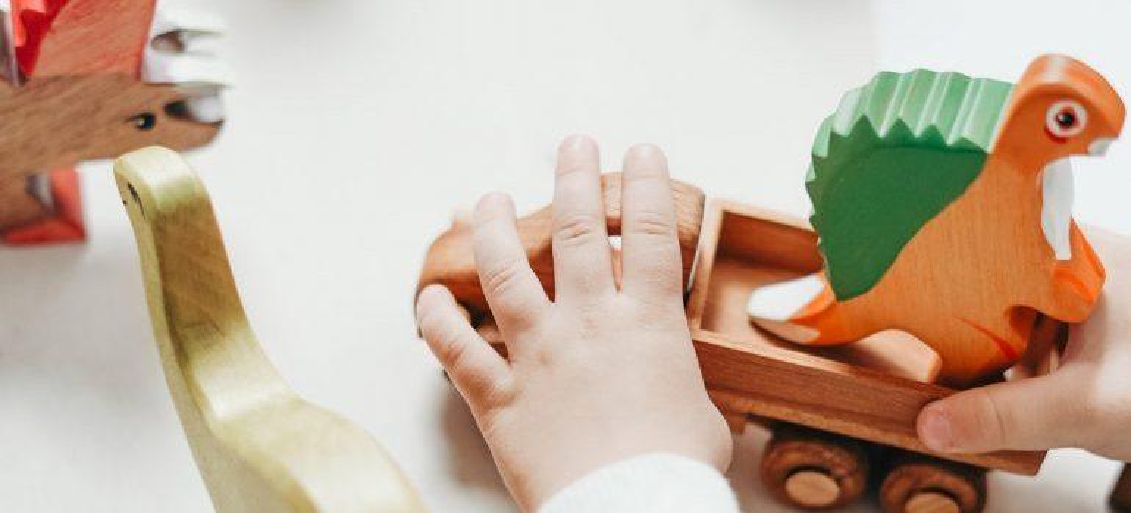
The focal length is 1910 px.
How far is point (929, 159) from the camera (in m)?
0.493
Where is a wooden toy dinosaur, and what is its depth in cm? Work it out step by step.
Pixel: (951, 215)
Edges: (795, 341), (1106, 83)
Size in the image = √((1106 - 795)² + (341 - 83)²) = 404 px
Real size ≈ 10.7 cm
Distance = focal length × real size / size in the image = 1910 × 10.7 / 404 = 50.6 cm
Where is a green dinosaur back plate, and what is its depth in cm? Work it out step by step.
Pixel: (895, 166)
Edges: (824, 260), (962, 75)
Size in the image = √((962 - 824)² + (260 - 75)²) = 231 px
Real size ≈ 6.0 cm
Distance = focal length × real size / size in the image = 1910 × 6.0 / 231 = 49.6 cm
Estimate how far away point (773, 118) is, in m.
0.668
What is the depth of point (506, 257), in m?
0.521
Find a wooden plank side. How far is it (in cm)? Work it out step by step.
Pixel: (830, 397)
Edges: (698, 356), (1042, 462)
Size in the image = √((1042 - 698)² + (462 - 356)²) = 360 px
Real size ≈ 10.3 cm
Distance = focal length × real size / size in the image = 1910 × 10.3 / 360 = 54.6 cm
